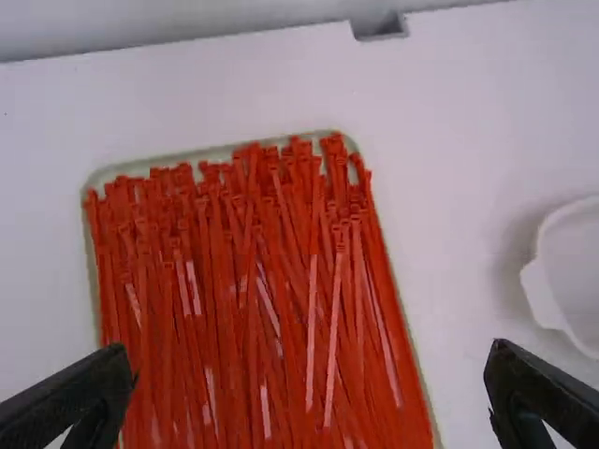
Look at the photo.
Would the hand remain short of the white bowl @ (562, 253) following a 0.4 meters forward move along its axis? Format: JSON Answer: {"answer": false}
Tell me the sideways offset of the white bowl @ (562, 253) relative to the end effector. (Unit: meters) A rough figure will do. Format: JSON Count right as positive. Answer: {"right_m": 0.26}
